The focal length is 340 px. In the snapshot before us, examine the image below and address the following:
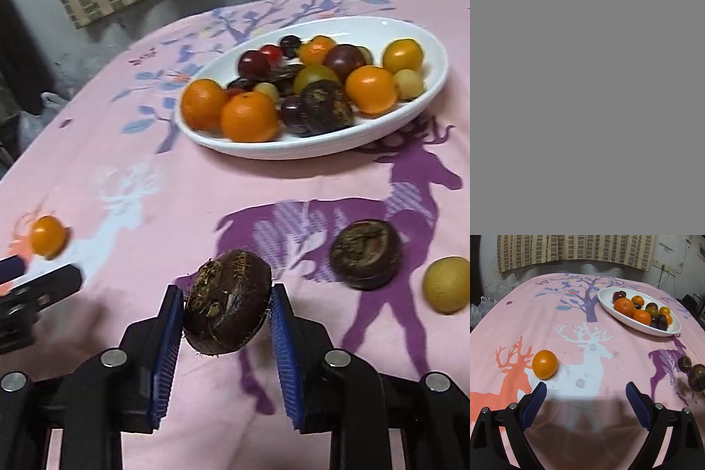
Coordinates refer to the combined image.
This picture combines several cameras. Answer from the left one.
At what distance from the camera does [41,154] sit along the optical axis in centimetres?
45.1

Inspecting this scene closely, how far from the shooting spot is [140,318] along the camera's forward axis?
8.06 inches

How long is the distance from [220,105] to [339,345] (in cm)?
19.8

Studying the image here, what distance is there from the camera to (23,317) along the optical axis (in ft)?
0.446

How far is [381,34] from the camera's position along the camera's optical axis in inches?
11.44

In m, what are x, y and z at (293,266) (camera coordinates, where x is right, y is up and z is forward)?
(0.033, -0.018, 0.188)

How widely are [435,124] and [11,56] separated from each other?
66.14 inches

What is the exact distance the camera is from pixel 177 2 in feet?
3.225

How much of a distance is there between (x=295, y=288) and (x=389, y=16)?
399 mm

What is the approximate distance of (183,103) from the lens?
0.269 m

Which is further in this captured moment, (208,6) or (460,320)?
(208,6)

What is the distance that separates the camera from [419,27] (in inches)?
9.71

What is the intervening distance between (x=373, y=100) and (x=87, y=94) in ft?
1.757

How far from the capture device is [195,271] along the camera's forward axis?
0.212 metres

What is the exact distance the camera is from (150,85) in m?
0.459

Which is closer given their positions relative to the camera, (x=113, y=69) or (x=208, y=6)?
(x=113, y=69)

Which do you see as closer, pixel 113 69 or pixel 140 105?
pixel 140 105

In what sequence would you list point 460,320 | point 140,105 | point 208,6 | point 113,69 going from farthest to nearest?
point 208,6 → point 113,69 → point 140,105 → point 460,320

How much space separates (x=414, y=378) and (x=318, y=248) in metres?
0.091

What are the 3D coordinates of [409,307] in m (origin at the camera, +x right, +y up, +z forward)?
(0.084, -0.037, 0.147)

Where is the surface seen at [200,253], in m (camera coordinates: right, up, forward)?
(-0.023, -0.012, 0.219)

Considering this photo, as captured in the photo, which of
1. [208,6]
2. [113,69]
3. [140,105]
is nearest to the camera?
[140,105]

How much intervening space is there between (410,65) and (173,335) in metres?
0.262
